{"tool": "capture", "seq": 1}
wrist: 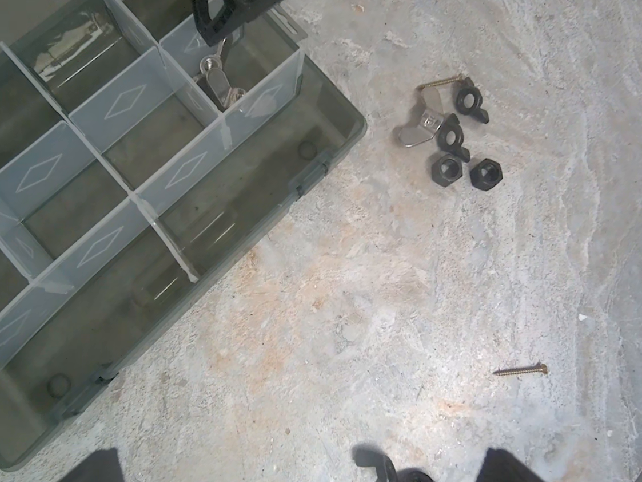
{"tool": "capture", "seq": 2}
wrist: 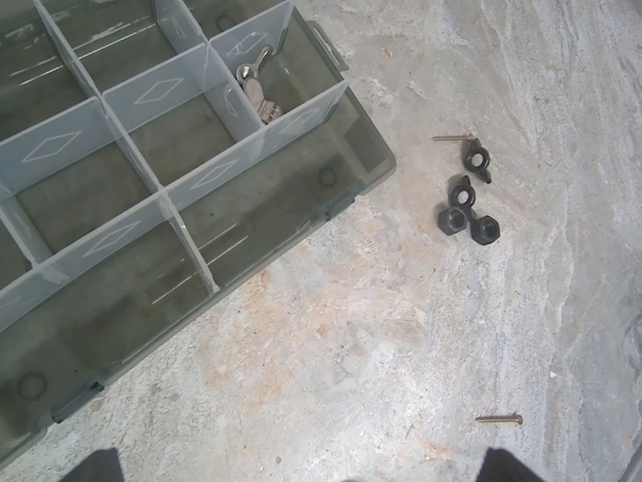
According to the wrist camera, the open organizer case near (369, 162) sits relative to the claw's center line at 1.0 cm up.
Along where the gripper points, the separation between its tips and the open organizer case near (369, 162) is 23.3 cm.
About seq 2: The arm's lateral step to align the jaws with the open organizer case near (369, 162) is 5.7 cm to the right.
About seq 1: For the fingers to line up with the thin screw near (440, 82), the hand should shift 12.4 cm to the right.
